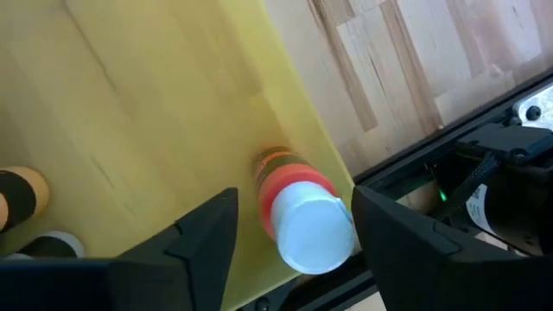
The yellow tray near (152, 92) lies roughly 12.0 cm from the fingertips.
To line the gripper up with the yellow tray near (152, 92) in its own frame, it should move 8.5 cm left and 3.0 cm up.
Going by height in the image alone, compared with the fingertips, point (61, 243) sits lower.
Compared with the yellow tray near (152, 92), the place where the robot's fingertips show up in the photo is lower.
